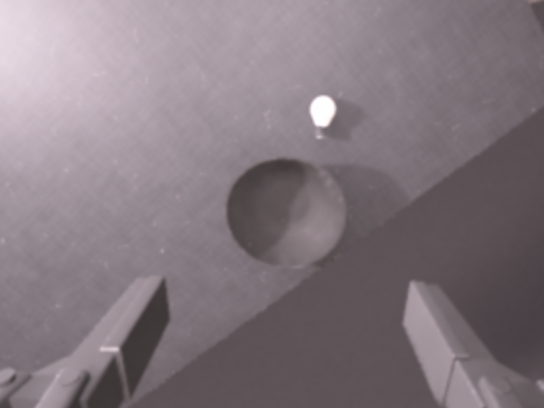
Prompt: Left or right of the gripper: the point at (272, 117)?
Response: To reach the point at (272, 117), the hand has to go left.

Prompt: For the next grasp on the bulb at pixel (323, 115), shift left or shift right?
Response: The lateral correction needed for the bulb at pixel (323, 115) is to the right.

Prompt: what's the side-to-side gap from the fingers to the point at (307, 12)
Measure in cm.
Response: Taken left-right from the claw, the point at (307, 12) is located 1.8 cm to the right.

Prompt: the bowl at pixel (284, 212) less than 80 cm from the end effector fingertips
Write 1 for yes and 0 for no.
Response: 1

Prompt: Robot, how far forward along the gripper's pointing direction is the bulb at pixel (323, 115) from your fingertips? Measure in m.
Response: Projected onto the approach axis, the distance from the fingertips to the bulb at pixel (323, 115) comes to 0.296 m.

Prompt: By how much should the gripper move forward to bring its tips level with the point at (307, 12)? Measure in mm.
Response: Measured along the approach axis, the fingertips are short of the point at (307, 12) by 319 mm.

